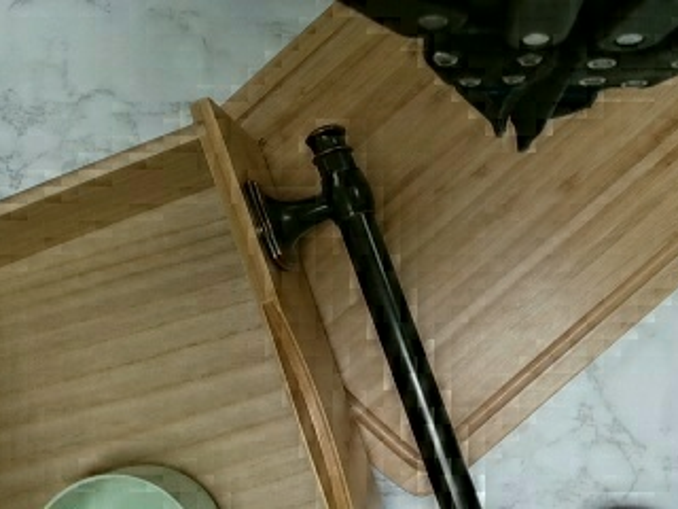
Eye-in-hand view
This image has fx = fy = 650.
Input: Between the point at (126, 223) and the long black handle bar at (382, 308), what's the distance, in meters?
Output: 0.195 meters
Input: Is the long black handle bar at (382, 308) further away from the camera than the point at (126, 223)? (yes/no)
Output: no
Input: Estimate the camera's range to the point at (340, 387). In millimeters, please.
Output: 414 millimeters
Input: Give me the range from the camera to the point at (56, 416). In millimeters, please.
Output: 451 millimeters
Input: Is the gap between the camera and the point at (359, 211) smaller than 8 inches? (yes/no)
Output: no
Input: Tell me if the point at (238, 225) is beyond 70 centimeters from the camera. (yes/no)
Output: no
